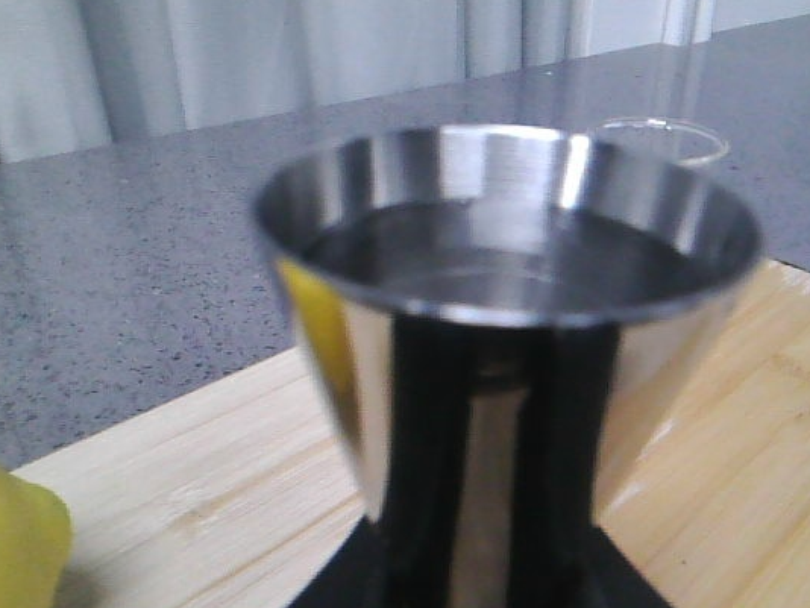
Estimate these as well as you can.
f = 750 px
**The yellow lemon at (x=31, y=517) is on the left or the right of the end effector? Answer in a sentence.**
Relative to the end effector, the yellow lemon at (x=31, y=517) falls on the left.

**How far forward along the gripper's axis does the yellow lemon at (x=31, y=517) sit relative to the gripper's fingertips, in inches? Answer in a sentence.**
Along where the gripper points, the separation between its tips and the yellow lemon at (x=31, y=517) is 0.8 in.

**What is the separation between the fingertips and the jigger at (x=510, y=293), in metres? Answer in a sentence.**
Measured from the fingertips, the jigger at (x=510, y=293) is 0.046 m away.

